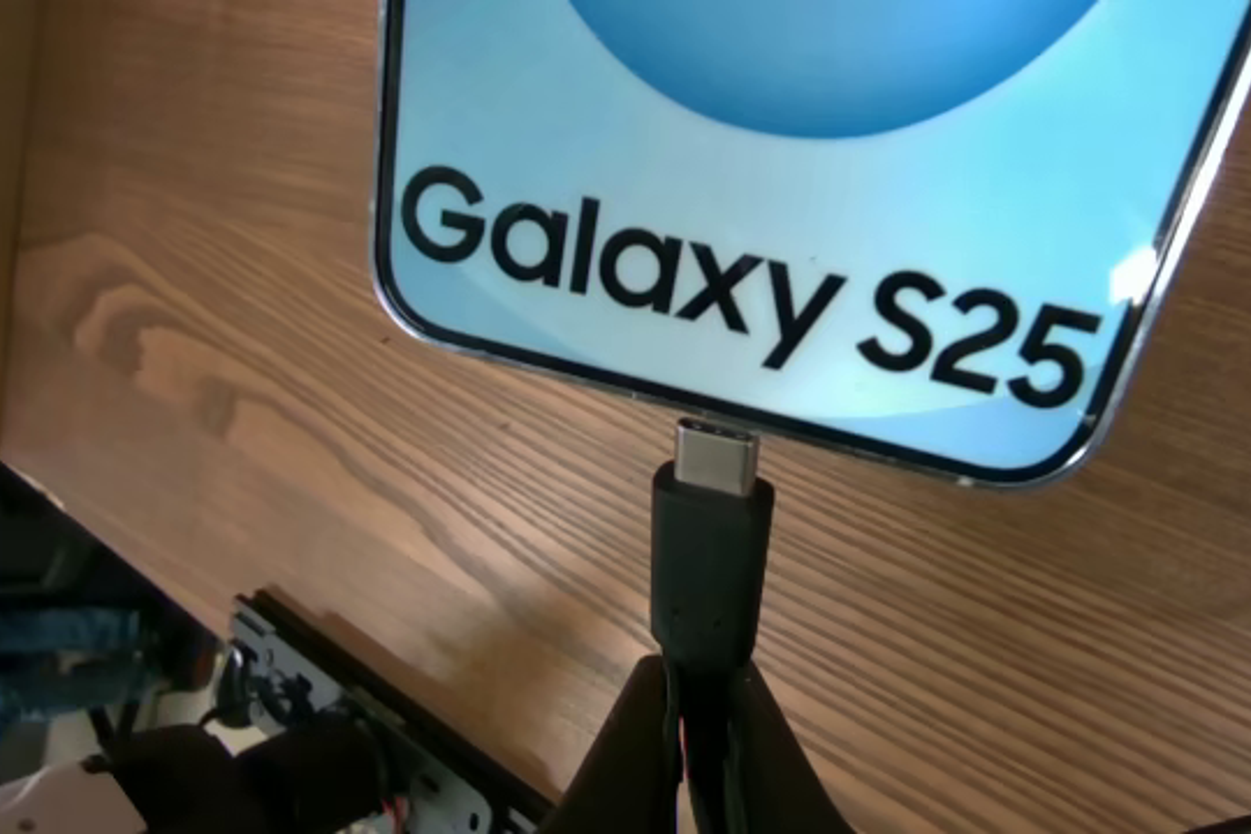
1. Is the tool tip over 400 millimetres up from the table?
no
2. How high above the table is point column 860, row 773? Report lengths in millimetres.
0 millimetres
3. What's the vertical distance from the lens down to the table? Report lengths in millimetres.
311 millimetres
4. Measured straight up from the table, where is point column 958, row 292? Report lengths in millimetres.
252 millimetres
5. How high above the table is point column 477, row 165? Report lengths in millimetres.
260 millimetres
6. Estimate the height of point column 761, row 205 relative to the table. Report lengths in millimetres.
256 millimetres
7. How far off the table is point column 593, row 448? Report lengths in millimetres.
0 millimetres
